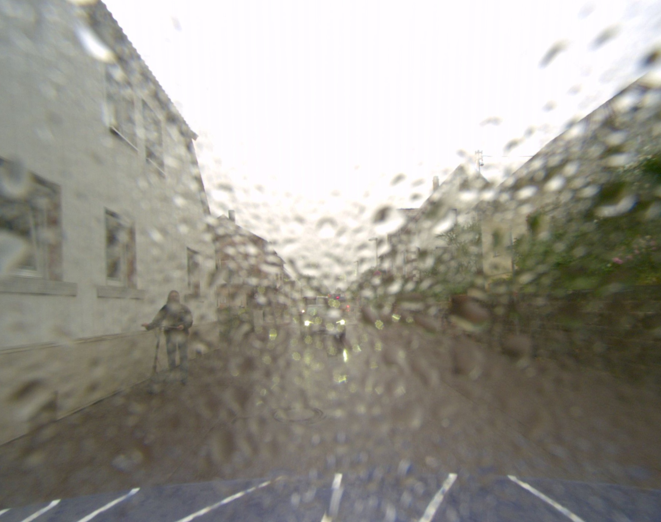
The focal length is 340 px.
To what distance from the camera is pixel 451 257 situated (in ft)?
78.4

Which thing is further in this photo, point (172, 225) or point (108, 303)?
point (172, 225)

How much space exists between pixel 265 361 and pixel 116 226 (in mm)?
4982

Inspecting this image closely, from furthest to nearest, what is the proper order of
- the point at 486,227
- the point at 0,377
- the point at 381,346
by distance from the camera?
1. the point at 486,227
2. the point at 381,346
3. the point at 0,377

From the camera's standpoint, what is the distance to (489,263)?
19.0m

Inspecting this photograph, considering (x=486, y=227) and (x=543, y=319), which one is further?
(x=486, y=227)

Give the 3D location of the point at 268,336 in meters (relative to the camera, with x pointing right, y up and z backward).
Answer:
(-3.00, -3.70, -16.12)

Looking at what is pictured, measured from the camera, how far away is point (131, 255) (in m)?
6.40

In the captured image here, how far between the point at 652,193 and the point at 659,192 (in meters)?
0.15

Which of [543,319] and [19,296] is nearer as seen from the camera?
[19,296]

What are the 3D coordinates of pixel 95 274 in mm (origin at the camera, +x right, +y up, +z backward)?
(-3590, -238, -5298)

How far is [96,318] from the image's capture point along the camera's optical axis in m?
5.20

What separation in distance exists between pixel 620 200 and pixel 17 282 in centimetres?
1021

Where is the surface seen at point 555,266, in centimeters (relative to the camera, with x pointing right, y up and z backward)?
(510, -16, -755)

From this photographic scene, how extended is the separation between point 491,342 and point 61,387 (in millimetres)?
9542

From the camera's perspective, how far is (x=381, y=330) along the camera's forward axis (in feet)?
54.4

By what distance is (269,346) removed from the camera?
1230cm

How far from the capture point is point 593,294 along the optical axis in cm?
632

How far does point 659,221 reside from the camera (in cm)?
629

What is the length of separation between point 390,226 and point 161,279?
2742cm

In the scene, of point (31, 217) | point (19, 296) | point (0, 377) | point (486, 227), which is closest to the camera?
point (0, 377)

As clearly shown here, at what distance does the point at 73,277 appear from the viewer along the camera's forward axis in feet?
15.9

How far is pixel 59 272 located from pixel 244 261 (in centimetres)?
3404
